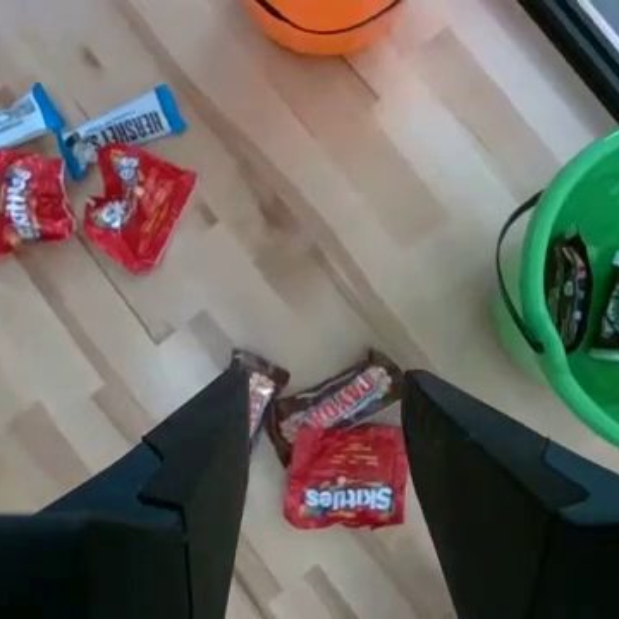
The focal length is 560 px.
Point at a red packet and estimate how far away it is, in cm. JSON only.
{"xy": [131, 215], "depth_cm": 38.1}
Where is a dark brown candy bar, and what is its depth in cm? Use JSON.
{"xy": [269, 377], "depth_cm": 37.1}
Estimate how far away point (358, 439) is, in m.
0.37
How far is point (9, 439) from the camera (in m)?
0.38
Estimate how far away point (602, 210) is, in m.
0.35
